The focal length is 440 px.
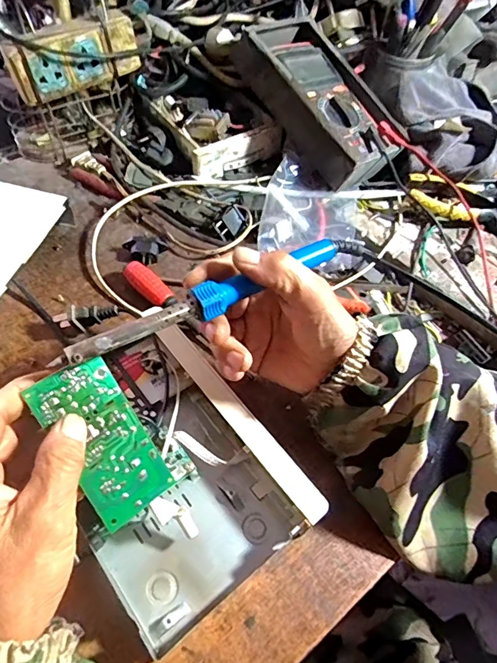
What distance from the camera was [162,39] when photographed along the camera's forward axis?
1.877 feet

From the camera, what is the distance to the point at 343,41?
63.6 centimetres

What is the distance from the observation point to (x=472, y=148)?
0.518 m

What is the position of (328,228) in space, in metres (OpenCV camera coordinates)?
(0.088, -0.113, 0.491)

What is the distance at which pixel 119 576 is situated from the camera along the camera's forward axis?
0.298 meters

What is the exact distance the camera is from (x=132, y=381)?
370mm

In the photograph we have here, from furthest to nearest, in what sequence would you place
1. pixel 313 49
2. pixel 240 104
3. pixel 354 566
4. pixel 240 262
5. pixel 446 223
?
pixel 240 104
pixel 313 49
pixel 446 223
pixel 354 566
pixel 240 262

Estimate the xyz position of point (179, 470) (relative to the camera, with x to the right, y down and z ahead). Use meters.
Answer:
(-0.054, 0.107, 0.337)

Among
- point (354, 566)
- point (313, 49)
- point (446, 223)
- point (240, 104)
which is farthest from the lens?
point (240, 104)

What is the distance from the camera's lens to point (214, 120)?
0.542 metres

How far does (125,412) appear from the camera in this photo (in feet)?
0.929

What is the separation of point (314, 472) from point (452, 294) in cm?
23.5

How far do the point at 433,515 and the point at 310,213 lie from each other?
33.6 cm

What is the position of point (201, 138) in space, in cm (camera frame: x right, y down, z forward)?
(-5.9, -24.0, 55.8)

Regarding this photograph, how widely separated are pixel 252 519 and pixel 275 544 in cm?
2.4

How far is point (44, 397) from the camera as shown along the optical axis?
25.8 centimetres

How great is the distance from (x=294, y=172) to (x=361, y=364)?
0.994 ft

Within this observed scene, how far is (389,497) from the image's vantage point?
307mm

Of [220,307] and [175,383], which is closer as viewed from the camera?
[220,307]

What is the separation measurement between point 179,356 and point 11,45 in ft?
1.152

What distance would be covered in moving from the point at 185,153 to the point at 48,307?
0.888ft

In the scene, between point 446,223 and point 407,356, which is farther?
point 446,223

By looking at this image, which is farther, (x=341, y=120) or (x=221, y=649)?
(x=341, y=120)
